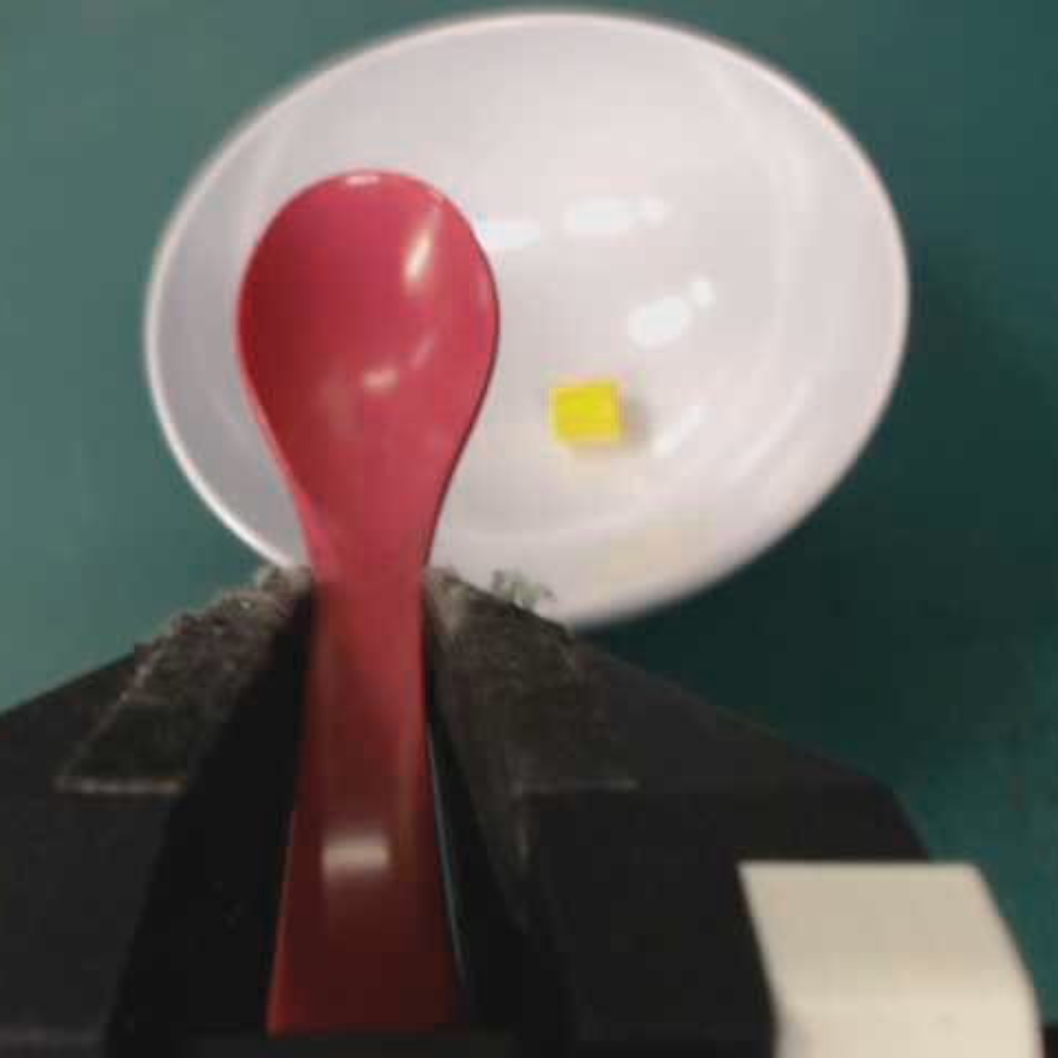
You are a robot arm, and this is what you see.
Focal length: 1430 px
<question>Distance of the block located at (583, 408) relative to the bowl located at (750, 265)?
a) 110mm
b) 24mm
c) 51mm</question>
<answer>c) 51mm</answer>
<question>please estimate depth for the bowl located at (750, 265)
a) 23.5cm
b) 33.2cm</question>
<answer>b) 33.2cm</answer>
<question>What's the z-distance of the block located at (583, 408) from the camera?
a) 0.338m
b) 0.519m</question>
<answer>a) 0.338m</answer>
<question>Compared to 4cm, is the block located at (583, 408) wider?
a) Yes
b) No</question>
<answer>b) No</answer>
